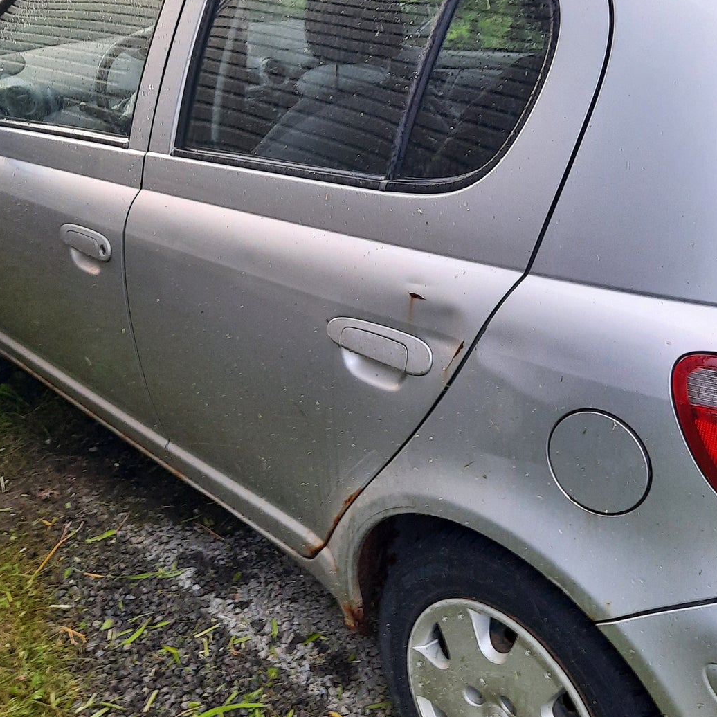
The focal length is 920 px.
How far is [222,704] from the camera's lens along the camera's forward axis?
7.27 feet

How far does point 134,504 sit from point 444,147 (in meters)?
1.80

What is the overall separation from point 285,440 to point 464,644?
0.56 meters

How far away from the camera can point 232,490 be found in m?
2.23

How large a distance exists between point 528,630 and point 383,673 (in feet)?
2.08

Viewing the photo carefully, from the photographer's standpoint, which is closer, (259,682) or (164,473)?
(259,682)

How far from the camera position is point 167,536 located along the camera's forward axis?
2.80 meters

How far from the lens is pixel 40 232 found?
8.24 feet

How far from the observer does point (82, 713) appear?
221cm

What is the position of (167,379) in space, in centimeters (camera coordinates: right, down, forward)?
(-46, 5, 226)

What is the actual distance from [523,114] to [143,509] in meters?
1.92

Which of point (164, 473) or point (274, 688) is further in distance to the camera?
point (164, 473)

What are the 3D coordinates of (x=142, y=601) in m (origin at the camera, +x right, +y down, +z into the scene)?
(-0.58, 0.66, 2.54)

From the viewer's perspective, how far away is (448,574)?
5.48 feet

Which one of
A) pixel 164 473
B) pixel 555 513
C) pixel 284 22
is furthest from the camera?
pixel 164 473

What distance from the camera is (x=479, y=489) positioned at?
5.07ft

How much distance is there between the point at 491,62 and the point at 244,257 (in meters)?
0.65

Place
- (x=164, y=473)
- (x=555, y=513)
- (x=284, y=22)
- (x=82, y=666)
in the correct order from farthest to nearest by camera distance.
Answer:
(x=164, y=473) → (x=82, y=666) → (x=284, y=22) → (x=555, y=513)

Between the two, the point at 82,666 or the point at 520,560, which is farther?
the point at 82,666

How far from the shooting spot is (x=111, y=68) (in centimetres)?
236

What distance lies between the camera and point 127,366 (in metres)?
2.40

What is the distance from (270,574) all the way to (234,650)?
31cm

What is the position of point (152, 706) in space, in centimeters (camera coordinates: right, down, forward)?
(-48, 82, 222)
